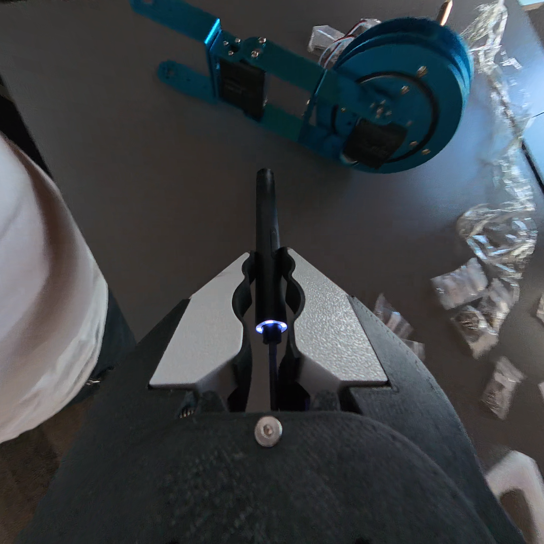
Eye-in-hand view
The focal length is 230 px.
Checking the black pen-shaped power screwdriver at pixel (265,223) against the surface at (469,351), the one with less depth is the black pen-shaped power screwdriver at pixel (265,223).
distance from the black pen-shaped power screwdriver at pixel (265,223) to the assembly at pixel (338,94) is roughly 0.122 m
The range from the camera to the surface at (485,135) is 0.334 m.
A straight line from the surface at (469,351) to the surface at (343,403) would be 0.316 m long.
